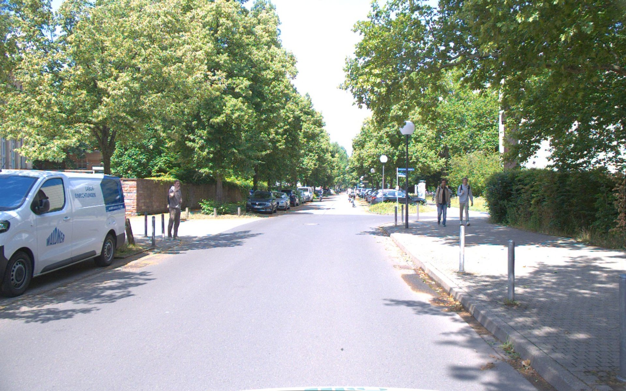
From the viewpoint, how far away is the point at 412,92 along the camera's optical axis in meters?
16.9

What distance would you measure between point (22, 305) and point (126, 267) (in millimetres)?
3605

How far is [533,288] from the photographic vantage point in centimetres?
767

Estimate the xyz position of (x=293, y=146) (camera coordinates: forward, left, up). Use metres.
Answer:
(42.40, 1.98, 3.49)

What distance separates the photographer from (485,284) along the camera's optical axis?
8125mm

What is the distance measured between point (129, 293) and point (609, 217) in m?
11.6

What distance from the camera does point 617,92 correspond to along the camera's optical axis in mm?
21323

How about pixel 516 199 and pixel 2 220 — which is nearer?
pixel 2 220

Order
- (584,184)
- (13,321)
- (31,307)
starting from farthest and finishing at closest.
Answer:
(584,184), (31,307), (13,321)

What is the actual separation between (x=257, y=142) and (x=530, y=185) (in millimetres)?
22293

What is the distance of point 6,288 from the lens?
7809 mm

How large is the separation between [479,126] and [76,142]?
66.0m

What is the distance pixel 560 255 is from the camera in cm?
1119

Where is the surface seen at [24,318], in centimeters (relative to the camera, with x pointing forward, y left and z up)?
(675, 376, -154)

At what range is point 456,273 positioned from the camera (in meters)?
9.24

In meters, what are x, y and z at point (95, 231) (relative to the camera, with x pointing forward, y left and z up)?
(10.55, 4.46, -0.76)

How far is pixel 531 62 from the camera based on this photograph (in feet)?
44.6

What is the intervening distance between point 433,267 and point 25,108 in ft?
31.9

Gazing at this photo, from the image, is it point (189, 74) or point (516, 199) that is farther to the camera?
point (516, 199)

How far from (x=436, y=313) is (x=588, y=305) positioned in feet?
6.07

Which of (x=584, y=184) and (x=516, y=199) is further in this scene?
(x=516, y=199)

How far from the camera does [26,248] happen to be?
8.06m

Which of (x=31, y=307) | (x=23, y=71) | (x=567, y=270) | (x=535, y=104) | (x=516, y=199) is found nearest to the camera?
(x=31, y=307)
